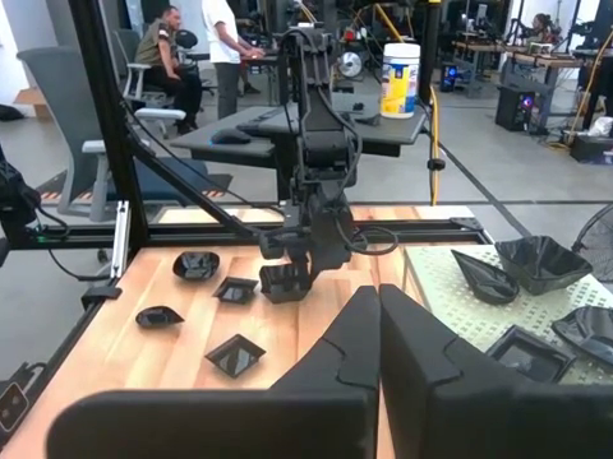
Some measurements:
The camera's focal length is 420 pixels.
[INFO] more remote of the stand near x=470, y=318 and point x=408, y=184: Point x=408, y=184
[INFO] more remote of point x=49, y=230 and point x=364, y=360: Point x=49, y=230
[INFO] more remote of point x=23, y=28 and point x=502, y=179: Point x=23, y=28
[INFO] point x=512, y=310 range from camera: 0.44 m
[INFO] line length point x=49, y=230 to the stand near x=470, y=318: 0.84 m
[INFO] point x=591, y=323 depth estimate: 0.40 m
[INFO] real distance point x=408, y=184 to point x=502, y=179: 0.85 m
